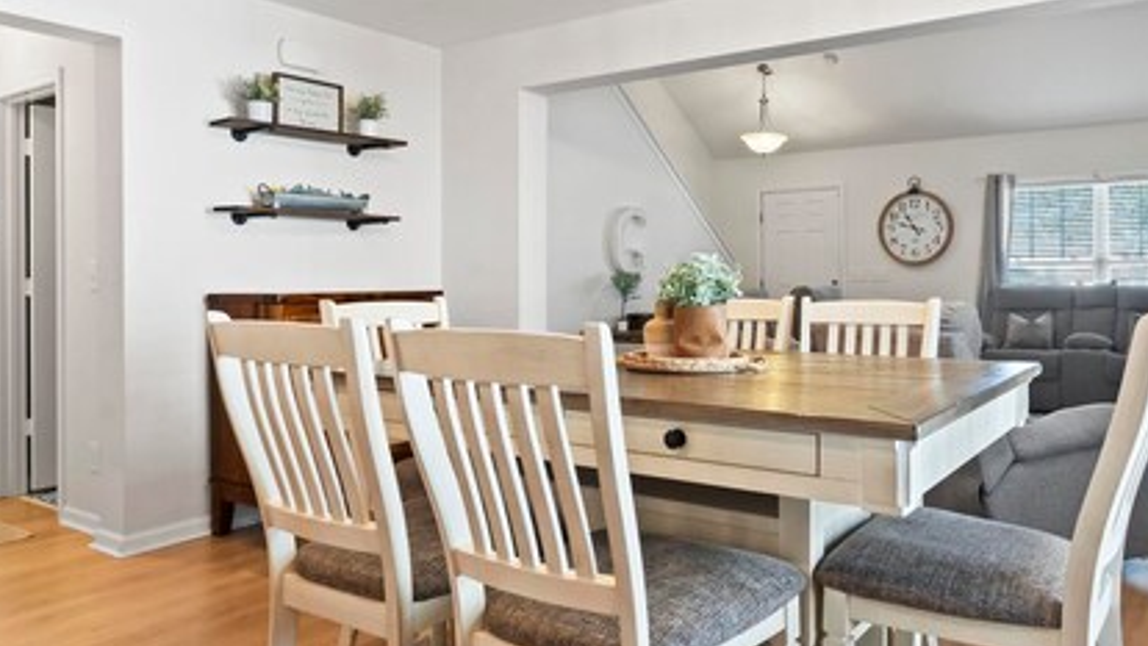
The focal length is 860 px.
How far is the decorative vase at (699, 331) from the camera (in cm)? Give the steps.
Endpoints: (670, 331), (725, 331)
True span ~ 13.5 cm
Span in pixels = 725 - 670 = 55 px
Distance = focal length * true span / span in pixels = 860 * 13.5 / 55 = 211.1 cm
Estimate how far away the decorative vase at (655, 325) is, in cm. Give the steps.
Endpoints: (659, 300), (657, 357)
True span ~ 14.4 cm
Span in pixels = sqrt((659 - 657)**2 + (357 - 300)**2) = 57 px
Distance = focal length * true span / span in pixels = 860 * 14.4 / 57 = 217.3 cm
